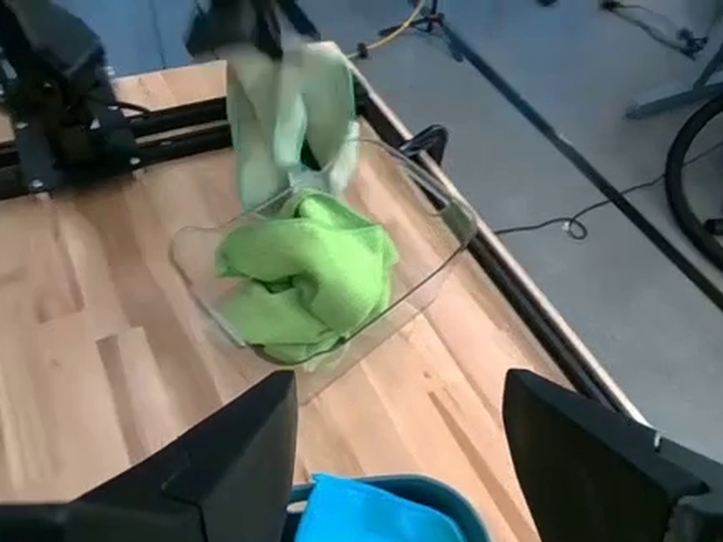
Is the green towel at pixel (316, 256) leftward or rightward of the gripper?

left

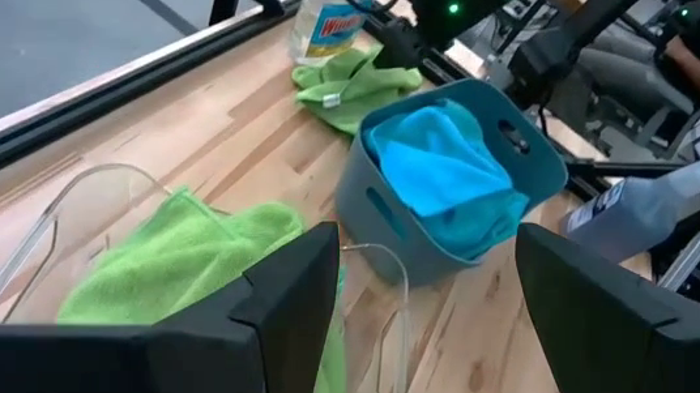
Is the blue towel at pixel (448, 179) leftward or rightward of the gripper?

right

